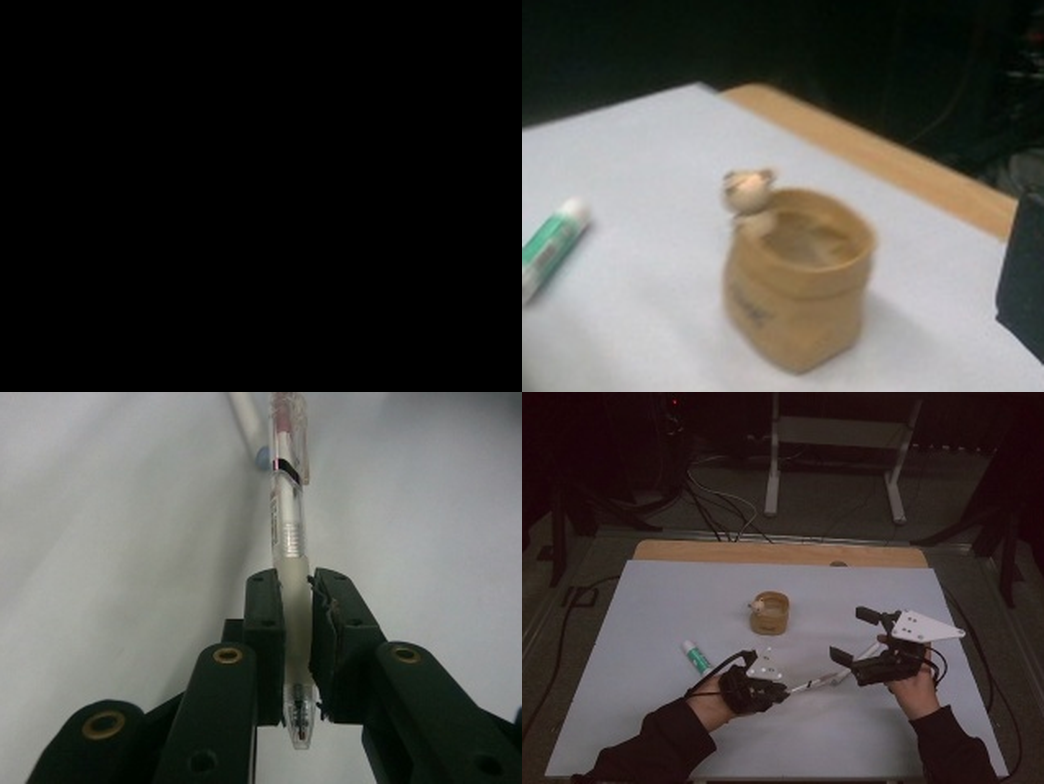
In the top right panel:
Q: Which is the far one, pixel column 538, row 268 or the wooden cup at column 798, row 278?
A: My answer is pixel column 538, row 268.
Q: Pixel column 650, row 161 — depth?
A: Approximately 51.1 centimetres.
